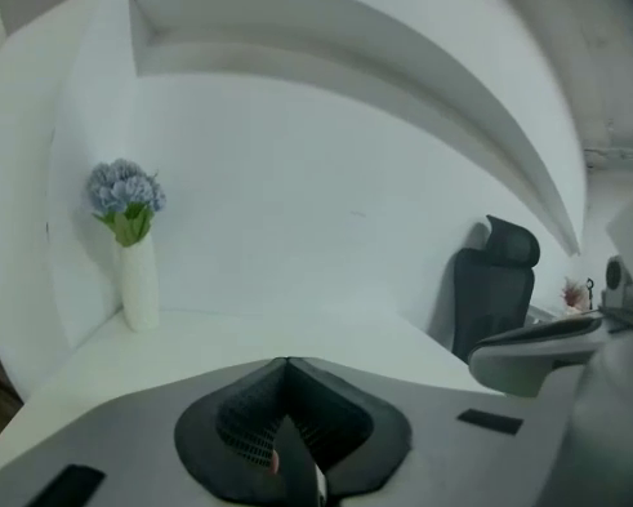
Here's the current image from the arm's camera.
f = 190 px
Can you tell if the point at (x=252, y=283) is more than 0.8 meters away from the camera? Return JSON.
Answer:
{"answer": false}
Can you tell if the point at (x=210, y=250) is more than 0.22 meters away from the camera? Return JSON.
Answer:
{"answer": true}
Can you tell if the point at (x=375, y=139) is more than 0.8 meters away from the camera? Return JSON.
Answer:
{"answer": false}
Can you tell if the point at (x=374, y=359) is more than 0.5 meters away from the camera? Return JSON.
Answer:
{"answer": false}
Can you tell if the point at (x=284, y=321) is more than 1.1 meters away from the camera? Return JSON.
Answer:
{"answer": false}
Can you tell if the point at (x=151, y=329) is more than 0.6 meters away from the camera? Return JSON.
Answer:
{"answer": false}
